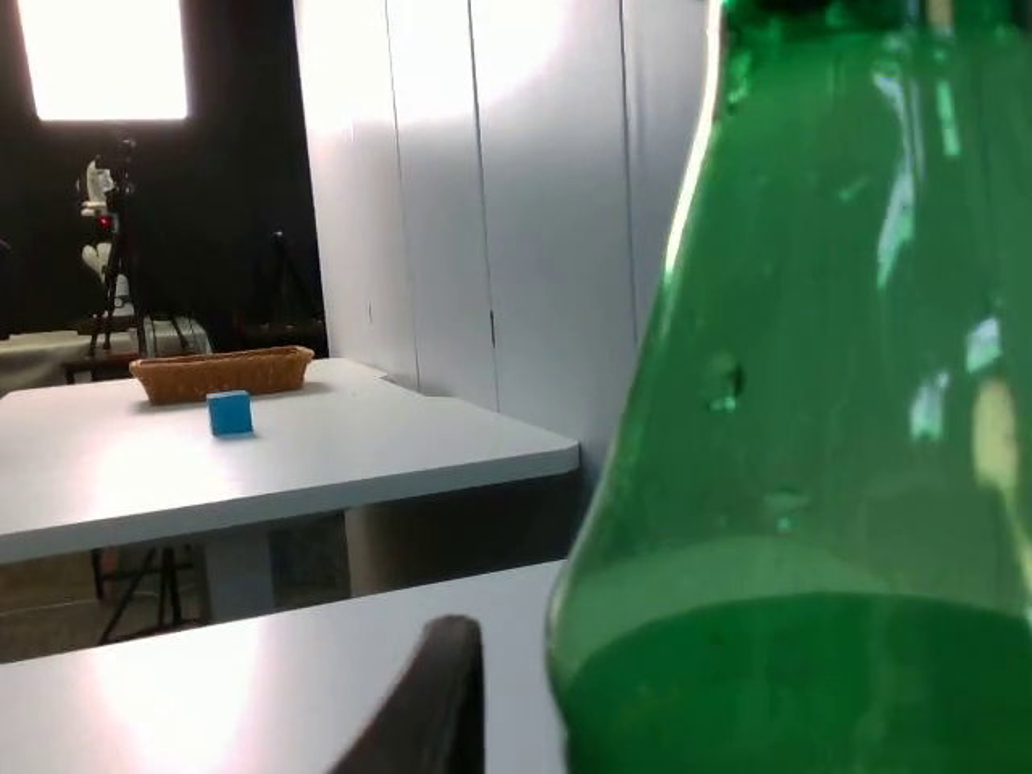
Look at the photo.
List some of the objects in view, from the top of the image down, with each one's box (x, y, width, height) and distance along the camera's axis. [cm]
- white studio light panel: [18, 0, 169, 121], 267.8 cm
- black tripod: [261, 231, 61, 91], 463.0 cm
- brown wicker basket: [129, 347, 185, 58], 173.9 cm
- blue cube: [206, 390, 47, 47], 134.3 cm

